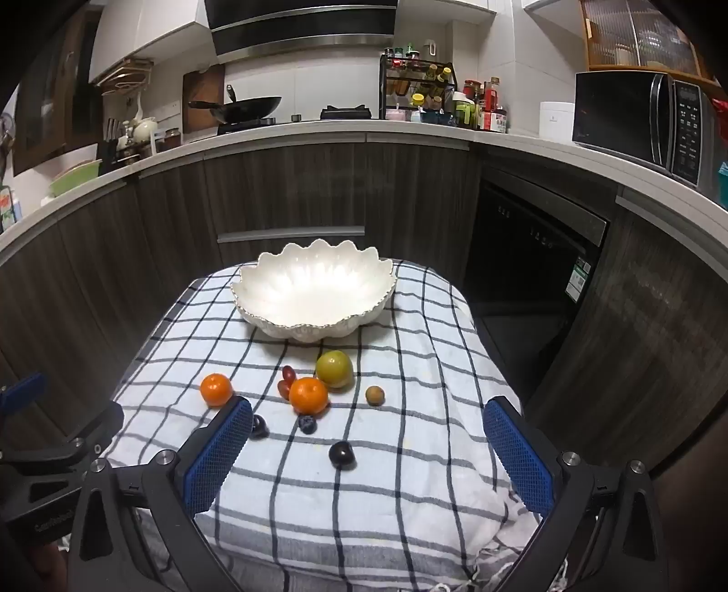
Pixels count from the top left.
Measured across, the green-yellow fruit seen at <335, 370> comes to 4.6 cm.
Checking the dark appliance seen at <537, 245> against the small brown round fruit seen at <375, 395>, the one with less depth is the small brown round fruit.
Of the black wok and the green-yellow fruit seen at <335, 370>, nearest the camera position is the green-yellow fruit.
